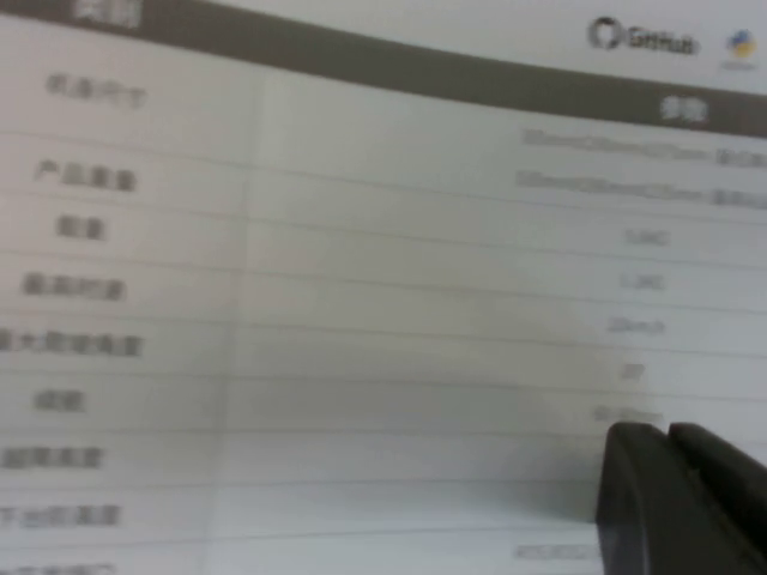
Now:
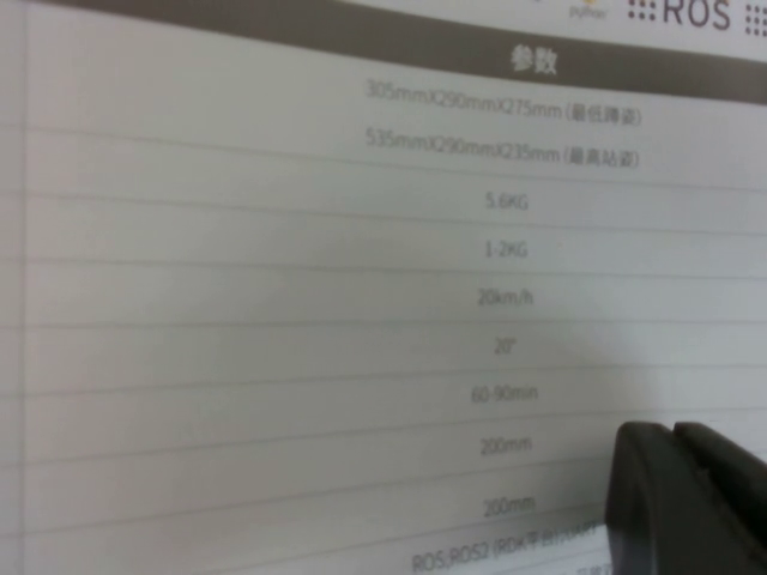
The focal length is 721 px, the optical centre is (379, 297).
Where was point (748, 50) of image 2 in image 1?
out of view
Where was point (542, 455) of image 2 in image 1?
hidden
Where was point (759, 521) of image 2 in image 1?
on the gripper
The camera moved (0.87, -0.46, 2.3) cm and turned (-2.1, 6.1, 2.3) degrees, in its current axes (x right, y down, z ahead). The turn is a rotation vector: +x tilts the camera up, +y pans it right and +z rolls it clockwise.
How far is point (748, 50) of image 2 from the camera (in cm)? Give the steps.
Match in image 1: out of view, so can't triangulate
Estimated depth ~ 18.9 cm
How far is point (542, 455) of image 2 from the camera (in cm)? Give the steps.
Match in image 1: hidden, so can't triangulate
Estimated depth ~ 16.5 cm
